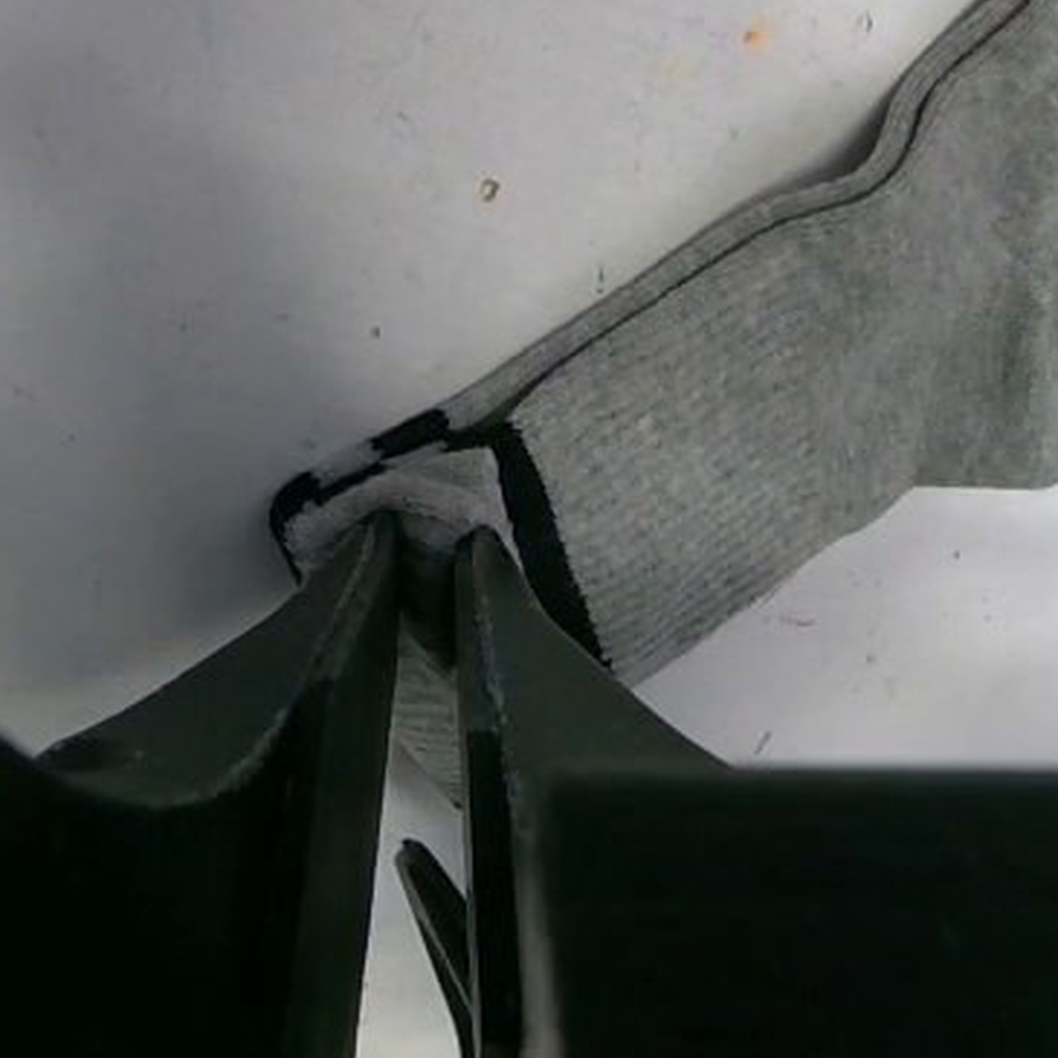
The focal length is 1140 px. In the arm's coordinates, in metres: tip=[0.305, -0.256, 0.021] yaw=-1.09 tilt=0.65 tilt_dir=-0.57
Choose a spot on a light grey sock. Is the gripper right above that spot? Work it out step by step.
Light grey sock: pixel (940, 317)
Going straight down, the gripper lands at: (412, 533)
Gap right in the image: about 0.102 m
Gap up in the image: about 0.005 m
Image right, in the arm's axes = (cos(yaw), sin(yaw)) = (cos(-1.09), sin(-1.09)) = (0.462, -0.887)
Image up, in the arm's axes = (-sin(yaw), cos(yaw)) = (0.887, 0.462)
Move = gap right * image right + gap up * image up = 0.102 * (0.462, -0.887) + 0.005 * (0.887, 0.462) = (0.052, -0.088) m
Target = tip + move = (0.305, -0.256) + (0.052, -0.088) = (0.357, -0.344) m
Length of the move = sqrt(0.052^2 + (-0.088)^2) = 0.102 m
Lined up (within 0.02 m)? 0.102 >= 0.02, so no
